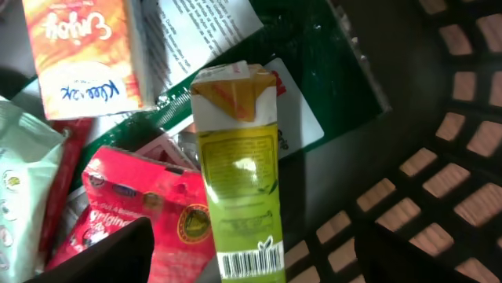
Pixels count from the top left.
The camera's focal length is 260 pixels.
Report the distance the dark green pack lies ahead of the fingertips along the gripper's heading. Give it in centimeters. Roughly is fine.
9 centimetres
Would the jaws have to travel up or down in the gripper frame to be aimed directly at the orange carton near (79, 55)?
up
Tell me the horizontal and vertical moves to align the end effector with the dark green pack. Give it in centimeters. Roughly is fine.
right by 4 centimetres, up by 4 centimetres
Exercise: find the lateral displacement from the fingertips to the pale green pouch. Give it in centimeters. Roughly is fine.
left by 12 centimetres
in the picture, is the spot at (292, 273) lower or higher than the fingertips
lower
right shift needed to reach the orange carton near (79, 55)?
no
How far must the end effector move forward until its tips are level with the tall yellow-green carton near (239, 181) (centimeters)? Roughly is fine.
3 centimetres
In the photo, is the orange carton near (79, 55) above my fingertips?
yes
